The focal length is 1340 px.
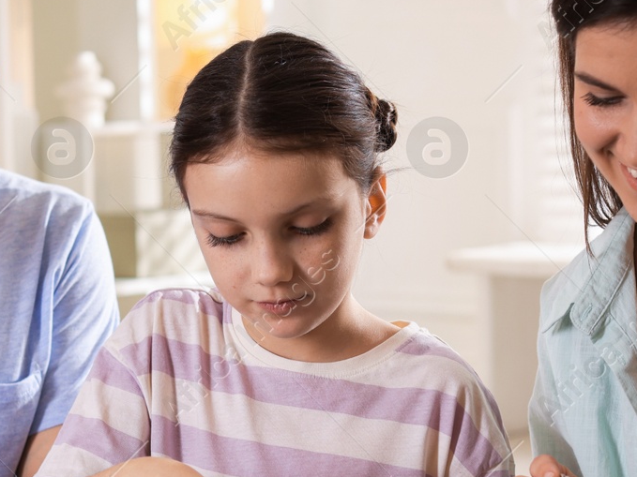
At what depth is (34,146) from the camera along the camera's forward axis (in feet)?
16.7

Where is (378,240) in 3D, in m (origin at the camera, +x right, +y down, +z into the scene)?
(0.26, 0.01, 5.93)

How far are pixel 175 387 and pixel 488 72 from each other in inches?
154

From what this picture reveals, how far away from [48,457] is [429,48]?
4.15 m

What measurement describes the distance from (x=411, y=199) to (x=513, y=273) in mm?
833

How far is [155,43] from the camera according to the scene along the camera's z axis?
18.5 ft

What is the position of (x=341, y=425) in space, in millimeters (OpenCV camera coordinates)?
(34, 283, 2012)

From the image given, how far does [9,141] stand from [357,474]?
3265 millimetres

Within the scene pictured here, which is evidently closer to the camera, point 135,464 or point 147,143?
point 135,464

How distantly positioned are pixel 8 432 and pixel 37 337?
0.18 metres

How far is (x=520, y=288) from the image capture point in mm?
5383

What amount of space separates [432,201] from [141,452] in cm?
401

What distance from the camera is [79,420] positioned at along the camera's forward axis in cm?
198

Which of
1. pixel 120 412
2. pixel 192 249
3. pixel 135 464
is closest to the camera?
pixel 135 464

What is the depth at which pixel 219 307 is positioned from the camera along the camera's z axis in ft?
7.04

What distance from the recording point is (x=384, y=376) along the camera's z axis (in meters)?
2.03

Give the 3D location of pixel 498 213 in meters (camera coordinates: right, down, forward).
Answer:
(0.77, -0.11, 5.81)

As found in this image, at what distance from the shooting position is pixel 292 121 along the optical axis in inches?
75.6

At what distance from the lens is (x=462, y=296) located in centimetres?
573

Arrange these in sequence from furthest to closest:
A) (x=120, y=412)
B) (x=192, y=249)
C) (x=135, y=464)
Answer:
(x=192, y=249), (x=120, y=412), (x=135, y=464)

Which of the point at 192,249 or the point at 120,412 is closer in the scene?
the point at 120,412

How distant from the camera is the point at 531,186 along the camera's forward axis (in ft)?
19.0

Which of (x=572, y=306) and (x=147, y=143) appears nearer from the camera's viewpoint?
(x=572, y=306)
